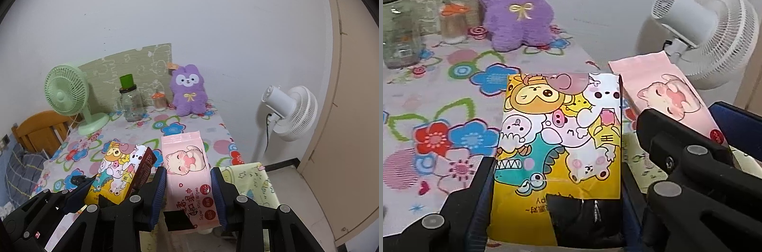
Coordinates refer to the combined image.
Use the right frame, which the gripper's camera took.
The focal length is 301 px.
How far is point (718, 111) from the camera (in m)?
0.134
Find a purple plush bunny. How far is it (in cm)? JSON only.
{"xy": [516, 7], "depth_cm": 53.5}
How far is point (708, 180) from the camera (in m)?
0.073
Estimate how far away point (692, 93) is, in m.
0.143
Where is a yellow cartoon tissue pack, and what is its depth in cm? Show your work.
Pixel: (562, 158)
Edges: (496, 159), (621, 161)
Size in the image = sqrt((621 - 496)^2 + (161 - 159)^2) = 125 px
True size ≈ 4.4 cm
Depth = focal length * true size / size in the image = 301 * 4.4 / 125 = 10.6 cm
